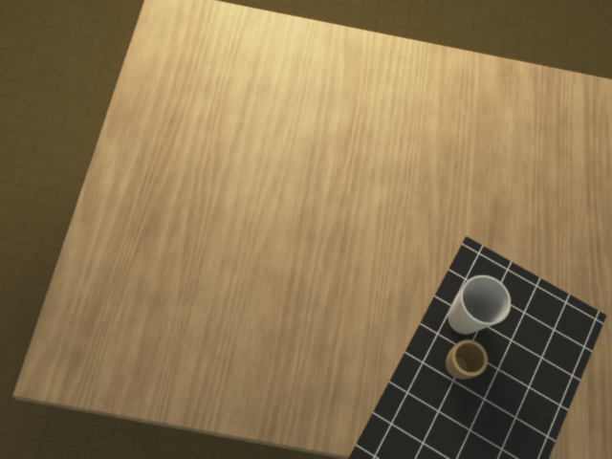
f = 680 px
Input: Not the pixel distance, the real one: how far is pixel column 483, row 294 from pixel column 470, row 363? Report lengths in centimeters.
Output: 10.8 centimetres
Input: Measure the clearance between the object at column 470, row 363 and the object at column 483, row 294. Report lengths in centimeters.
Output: 1.9 centimetres
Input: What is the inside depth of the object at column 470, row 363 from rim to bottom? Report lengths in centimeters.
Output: 5.8 centimetres
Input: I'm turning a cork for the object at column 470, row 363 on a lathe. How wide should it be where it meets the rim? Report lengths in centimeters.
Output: 4.3 centimetres
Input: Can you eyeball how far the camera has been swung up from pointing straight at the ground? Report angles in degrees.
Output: 23°
